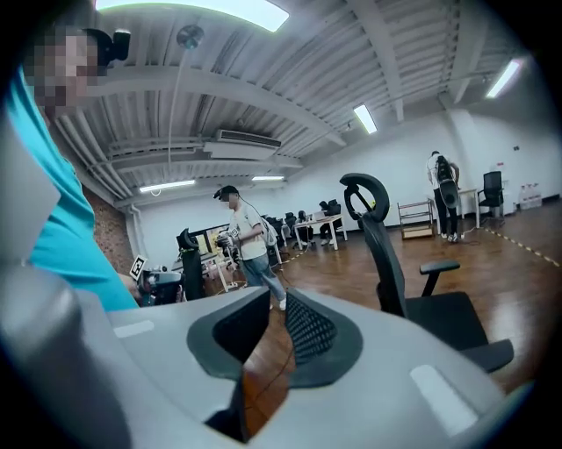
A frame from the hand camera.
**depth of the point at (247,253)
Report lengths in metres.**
1.445

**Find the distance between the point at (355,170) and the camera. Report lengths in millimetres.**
3443

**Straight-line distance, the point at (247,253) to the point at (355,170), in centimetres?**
372.2

